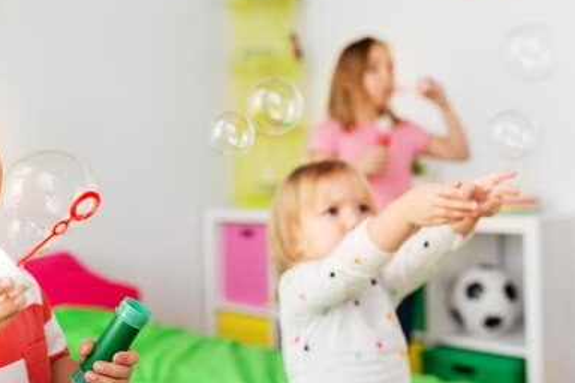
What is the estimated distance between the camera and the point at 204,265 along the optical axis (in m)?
3.76

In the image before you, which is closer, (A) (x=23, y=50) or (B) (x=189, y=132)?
(A) (x=23, y=50)

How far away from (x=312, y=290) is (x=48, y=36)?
6.89ft

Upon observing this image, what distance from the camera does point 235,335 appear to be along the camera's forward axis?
358 centimetres

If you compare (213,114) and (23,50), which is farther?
(213,114)

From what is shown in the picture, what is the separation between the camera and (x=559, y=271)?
8.92ft

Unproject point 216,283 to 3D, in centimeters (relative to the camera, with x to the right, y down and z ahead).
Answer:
(-29, 38, 368)

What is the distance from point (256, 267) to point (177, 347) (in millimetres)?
1047

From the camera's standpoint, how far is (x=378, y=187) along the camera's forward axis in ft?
9.01

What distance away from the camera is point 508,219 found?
8.91 ft

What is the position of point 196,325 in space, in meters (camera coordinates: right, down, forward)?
(-0.38, 0.56, 3.75)

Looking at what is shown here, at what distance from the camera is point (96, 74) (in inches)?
134

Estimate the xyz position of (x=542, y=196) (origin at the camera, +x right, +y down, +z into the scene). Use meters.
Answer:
(0.84, 0.02, 3.04)

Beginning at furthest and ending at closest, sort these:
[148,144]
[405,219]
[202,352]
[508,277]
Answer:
1. [148,144]
2. [508,277]
3. [202,352]
4. [405,219]

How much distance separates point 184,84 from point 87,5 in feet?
1.78

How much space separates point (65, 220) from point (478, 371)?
6.94 ft

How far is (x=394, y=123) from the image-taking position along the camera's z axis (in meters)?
2.84

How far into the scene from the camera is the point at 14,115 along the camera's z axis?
10.2ft

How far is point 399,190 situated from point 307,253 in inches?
45.7

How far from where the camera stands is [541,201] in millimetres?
3033

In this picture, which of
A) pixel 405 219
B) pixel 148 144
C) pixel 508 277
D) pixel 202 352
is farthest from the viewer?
pixel 148 144

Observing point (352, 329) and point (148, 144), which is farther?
point (148, 144)

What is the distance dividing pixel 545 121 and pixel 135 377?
1634mm
